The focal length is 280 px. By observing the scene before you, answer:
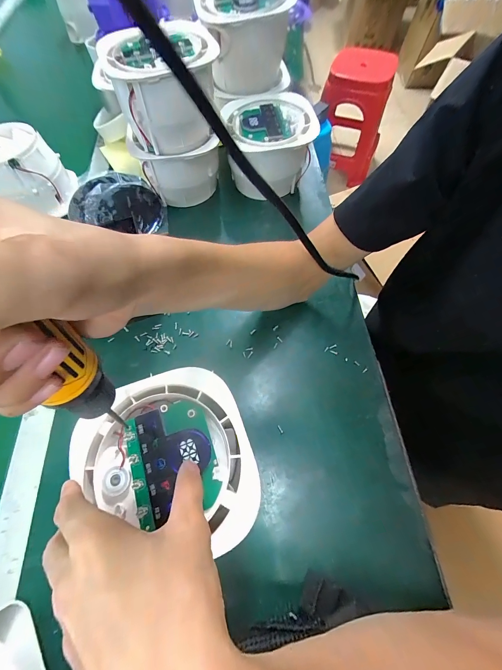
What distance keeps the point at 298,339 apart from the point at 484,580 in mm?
387

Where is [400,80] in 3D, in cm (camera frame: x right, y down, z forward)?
(106.0, -182.0, 196.1)

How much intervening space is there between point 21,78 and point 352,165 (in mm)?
1435

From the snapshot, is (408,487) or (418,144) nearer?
(418,144)

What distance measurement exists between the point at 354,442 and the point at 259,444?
10.5 centimetres

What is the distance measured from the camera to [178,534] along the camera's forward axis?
0.496ft

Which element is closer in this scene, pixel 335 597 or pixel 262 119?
pixel 335 597

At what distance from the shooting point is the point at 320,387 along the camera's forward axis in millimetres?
346

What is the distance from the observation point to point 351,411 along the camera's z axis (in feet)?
1.096

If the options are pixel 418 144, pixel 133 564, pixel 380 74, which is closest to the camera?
pixel 133 564

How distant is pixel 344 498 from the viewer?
0.304 metres

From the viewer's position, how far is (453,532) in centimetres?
45.2

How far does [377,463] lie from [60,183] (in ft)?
1.987

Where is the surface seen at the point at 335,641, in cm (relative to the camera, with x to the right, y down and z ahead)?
(4.6, 17.0, 17.1)

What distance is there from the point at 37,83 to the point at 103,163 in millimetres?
695

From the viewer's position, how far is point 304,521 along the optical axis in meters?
0.297

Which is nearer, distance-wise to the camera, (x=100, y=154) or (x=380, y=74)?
(x=100, y=154)

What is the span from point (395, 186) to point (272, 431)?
0.279m

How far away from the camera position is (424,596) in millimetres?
268

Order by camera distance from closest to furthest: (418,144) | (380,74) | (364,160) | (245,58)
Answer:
1. (418,144)
2. (245,58)
3. (380,74)
4. (364,160)

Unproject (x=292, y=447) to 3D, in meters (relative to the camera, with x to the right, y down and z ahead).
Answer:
(0.044, 0.123, 0.322)

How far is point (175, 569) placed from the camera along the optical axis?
0.436 ft

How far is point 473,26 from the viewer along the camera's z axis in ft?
4.624
